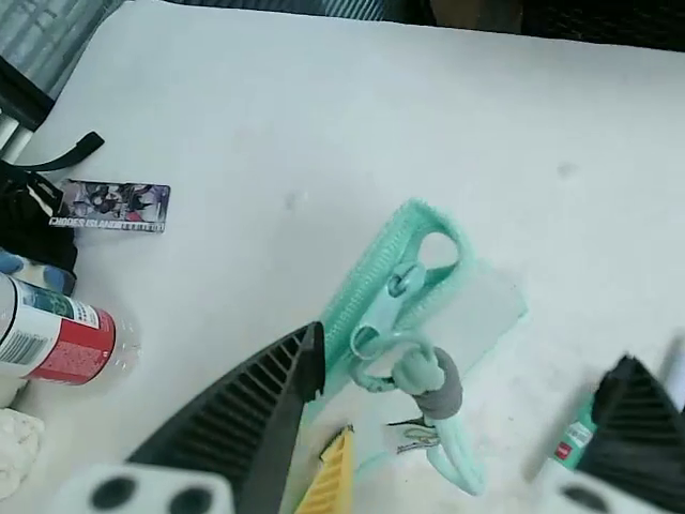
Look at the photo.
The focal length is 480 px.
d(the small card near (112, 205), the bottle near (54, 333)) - 15.8 cm
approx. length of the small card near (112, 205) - 9.5 cm
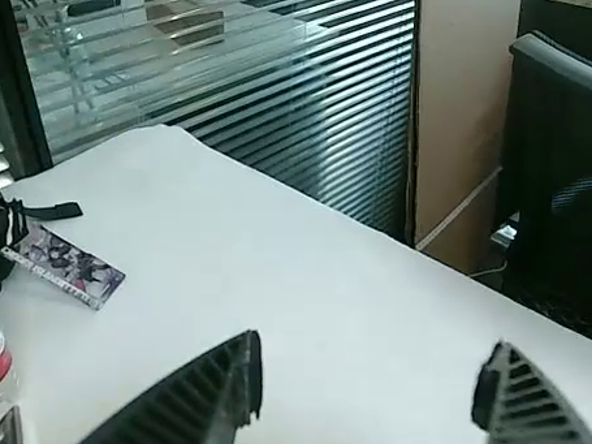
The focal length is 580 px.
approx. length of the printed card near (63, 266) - 9.4 cm
